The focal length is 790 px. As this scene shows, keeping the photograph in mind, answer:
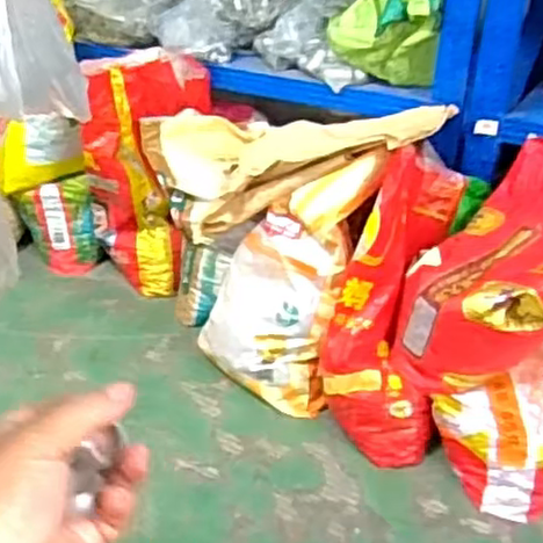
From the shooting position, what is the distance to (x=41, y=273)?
87.90 inches

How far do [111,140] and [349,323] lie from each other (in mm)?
783

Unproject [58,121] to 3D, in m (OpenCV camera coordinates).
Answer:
(-0.558, -0.394, 2.046)

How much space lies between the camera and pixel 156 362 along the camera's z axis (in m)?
1.814

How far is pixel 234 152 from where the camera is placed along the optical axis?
200.0 cm

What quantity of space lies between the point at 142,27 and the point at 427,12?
760 mm

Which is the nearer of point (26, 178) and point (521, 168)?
point (521, 168)

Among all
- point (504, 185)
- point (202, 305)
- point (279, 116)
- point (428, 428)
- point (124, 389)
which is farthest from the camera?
point (279, 116)

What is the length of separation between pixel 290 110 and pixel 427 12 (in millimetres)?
521

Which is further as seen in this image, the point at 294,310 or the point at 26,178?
the point at 26,178

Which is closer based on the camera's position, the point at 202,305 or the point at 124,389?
the point at 124,389

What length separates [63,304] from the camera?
2.240 meters

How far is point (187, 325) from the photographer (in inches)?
77.05

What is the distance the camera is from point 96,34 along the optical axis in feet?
7.242

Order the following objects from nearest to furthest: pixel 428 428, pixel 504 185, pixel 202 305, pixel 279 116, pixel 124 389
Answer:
1. pixel 124 389
2. pixel 428 428
3. pixel 504 185
4. pixel 202 305
5. pixel 279 116

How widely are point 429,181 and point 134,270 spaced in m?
0.821

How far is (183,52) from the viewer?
1993mm

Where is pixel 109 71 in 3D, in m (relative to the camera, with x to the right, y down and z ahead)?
(-0.397, -0.491, 1.924)

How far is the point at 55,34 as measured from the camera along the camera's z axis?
510mm

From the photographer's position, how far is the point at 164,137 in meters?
2.024

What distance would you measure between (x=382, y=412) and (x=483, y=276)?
0.330 m

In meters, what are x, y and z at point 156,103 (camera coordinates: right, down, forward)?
(-0.290, -0.421, 1.978)

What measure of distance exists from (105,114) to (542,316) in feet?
3.661
